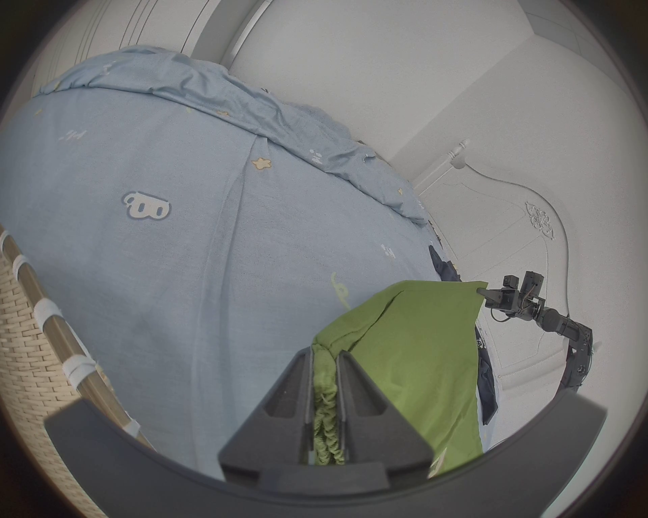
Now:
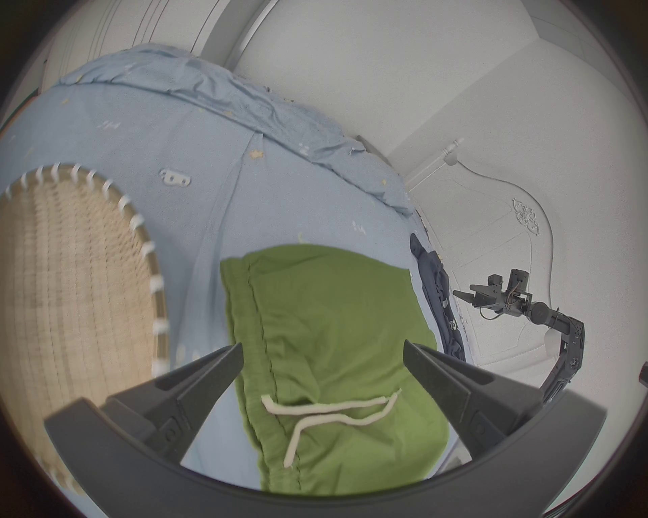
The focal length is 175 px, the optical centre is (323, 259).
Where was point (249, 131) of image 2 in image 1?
[249, 135]
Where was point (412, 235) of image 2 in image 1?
[430, 247]
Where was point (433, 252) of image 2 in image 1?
[449, 263]
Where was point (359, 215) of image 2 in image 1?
[385, 234]
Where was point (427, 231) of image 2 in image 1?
[440, 239]
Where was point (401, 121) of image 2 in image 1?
[403, 125]
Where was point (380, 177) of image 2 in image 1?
[396, 186]
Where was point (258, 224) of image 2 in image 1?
[278, 272]
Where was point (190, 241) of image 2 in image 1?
[176, 322]
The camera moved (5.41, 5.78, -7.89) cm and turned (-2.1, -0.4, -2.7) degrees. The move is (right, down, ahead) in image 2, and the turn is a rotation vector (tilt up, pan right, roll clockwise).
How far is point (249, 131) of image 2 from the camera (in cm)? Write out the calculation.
Match in image 1: (249, 135)
Lens distortion: too large to triangulate
Estimated depth ≈ 36.1 cm
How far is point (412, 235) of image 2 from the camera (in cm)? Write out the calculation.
Match in image 1: (430, 247)
Lens distortion: too large to triangulate
Estimated depth ≈ 74.7 cm
